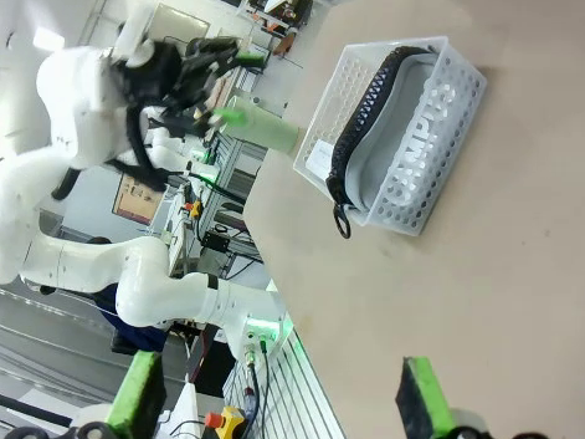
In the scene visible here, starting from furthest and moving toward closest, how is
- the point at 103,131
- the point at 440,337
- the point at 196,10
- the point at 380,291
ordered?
the point at 196,10 > the point at 103,131 > the point at 380,291 > the point at 440,337

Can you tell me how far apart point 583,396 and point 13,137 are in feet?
14.194

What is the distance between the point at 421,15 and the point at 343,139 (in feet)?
0.945

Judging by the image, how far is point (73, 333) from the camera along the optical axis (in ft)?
11.808

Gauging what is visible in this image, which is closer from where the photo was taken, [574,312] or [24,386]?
[574,312]

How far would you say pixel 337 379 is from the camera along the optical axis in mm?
516

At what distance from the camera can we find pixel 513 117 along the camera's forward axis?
0.390 metres

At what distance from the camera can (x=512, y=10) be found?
16.57 inches

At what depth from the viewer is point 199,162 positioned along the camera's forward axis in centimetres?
252.2

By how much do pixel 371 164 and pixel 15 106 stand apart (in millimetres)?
3924

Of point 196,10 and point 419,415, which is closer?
point 419,415

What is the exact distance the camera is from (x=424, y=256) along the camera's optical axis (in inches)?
17.85

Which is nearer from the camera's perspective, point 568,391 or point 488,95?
point 568,391

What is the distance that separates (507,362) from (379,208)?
7.83 inches

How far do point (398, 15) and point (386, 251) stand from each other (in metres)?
0.403

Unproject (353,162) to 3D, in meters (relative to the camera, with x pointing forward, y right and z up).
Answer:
(0.472, 0.065, 0.060)

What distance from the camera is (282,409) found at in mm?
861

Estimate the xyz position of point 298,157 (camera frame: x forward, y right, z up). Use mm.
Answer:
(699, 10, 97)

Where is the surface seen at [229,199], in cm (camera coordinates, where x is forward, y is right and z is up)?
(239.9, -34.0, 10.7)

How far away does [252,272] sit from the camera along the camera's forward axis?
3.391 m

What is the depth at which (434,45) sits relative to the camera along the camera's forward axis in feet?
1.427

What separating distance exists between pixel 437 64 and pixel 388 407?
0.340 m

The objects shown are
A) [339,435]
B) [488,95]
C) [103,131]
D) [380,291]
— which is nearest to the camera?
[488,95]
